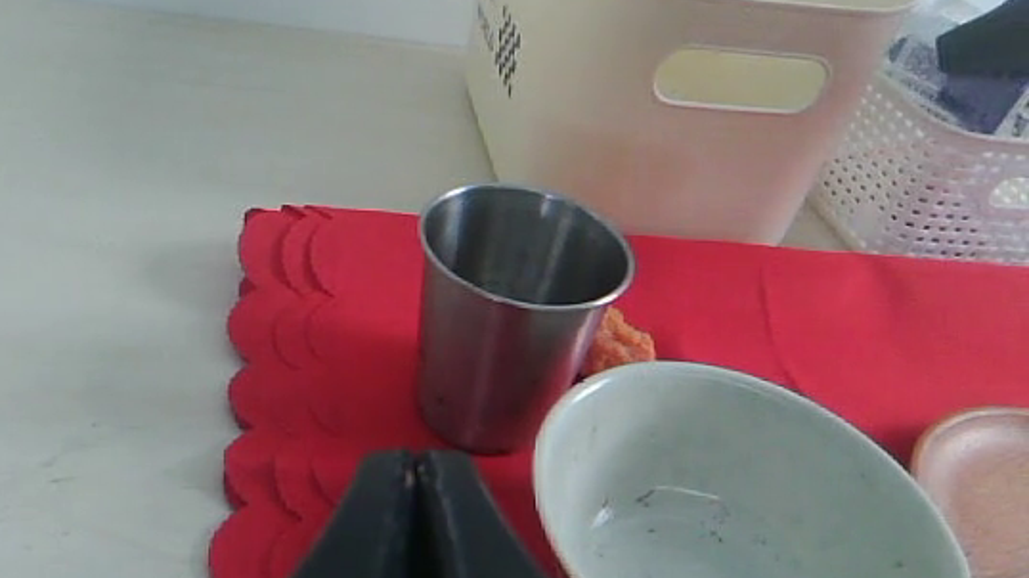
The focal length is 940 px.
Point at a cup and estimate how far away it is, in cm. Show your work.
Location: (525, 268)
Endpoints: (524, 443), (527, 189)
Apparent size = √((527 − 524)² + (443 − 189)²) = 254 px
True size ≈ 9.4 cm
Distance from the camera = focal length × true size ÷ apparent size = 940 × 9.4 ÷ 254 = 34.8 cm
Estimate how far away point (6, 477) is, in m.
0.318
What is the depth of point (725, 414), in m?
0.316
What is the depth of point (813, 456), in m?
0.306
